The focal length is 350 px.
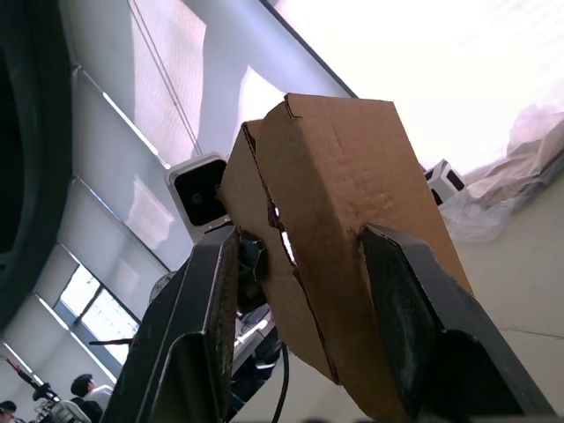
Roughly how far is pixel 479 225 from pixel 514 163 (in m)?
0.163

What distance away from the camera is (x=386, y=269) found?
81mm

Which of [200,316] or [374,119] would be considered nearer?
[200,316]

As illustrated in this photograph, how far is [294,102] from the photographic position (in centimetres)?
10.1

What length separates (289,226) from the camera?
0.113m

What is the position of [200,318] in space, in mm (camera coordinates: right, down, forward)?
(-15, 19, 62)

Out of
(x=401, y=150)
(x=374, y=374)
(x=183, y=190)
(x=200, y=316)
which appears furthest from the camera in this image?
(x=183, y=190)

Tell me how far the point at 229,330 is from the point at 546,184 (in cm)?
59.7

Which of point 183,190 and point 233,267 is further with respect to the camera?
point 183,190

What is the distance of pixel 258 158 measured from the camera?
0.117m

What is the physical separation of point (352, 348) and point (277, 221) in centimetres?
5.1

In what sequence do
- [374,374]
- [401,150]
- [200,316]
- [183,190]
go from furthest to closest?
[183,190]
[401,150]
[374,374]
[200,316]

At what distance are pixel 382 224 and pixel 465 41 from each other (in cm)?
84.0

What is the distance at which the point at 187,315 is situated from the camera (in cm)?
6.3

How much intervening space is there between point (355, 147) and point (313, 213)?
0.026 meters

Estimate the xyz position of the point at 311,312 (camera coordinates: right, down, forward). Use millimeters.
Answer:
(9, 32, 109)

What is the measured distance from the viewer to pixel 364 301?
0.309 feet

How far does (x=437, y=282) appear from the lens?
0.066 meters

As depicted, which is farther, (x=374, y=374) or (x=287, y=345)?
(x=287, y=345)

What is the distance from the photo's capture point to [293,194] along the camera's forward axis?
0.356 feet

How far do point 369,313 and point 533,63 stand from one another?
2.702ft

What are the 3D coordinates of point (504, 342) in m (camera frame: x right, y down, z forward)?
(0.039, 0.023, 0.060)

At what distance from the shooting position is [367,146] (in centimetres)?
11.3
